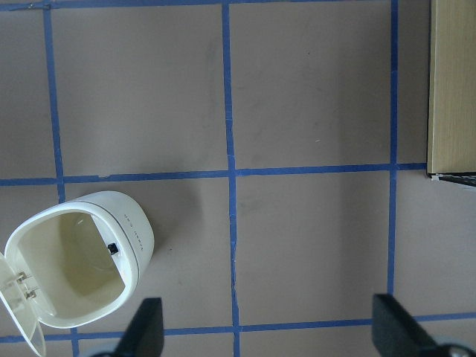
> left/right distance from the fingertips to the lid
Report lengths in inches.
left 9.4 inches
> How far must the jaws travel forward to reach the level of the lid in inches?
about 6.9 inches
